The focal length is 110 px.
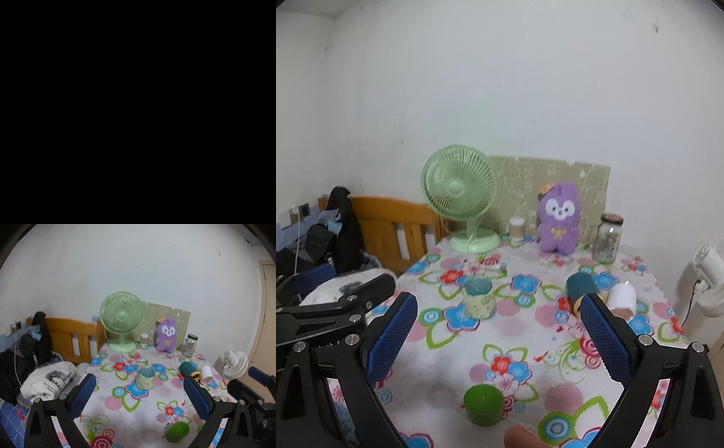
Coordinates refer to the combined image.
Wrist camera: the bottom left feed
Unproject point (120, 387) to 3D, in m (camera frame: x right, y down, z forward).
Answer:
(-0.065, 0.154, 0.347)

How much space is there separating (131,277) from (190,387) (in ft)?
2.231

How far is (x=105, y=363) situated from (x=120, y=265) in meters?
0.604

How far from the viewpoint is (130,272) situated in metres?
0.562

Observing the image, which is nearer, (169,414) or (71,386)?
(169,414)

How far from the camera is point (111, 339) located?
721 millimetres

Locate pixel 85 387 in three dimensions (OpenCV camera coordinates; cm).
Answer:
(-5.0, 4.0, 8.4)

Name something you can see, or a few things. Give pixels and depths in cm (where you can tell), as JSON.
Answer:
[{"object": "green fan", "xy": [121, 320], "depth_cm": 47.3}, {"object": "floral cloth", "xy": [120, 410], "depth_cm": 26.4}, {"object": "purple plush toy", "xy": [166, 335], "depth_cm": 63.3}, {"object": "pale green patterned cup", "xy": [146, 378], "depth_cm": 32.9}, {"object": "dark teal cup", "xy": [188, 369], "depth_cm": 42.3}, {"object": "glass jar", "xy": [189, 345]}]

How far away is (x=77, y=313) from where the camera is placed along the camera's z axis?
0.651 m

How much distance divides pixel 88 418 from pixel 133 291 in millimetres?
681

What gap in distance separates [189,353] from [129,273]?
63.8 centimetres

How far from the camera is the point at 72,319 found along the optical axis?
653mm

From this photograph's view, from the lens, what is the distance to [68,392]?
1.308 ft

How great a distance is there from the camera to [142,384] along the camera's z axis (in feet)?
1.119

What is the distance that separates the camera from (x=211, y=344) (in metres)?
0.759

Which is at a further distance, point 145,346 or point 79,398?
point 145,346

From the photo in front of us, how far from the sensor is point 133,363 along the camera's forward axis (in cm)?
50.4

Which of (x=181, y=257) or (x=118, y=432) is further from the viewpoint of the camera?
(x=181, y=257)
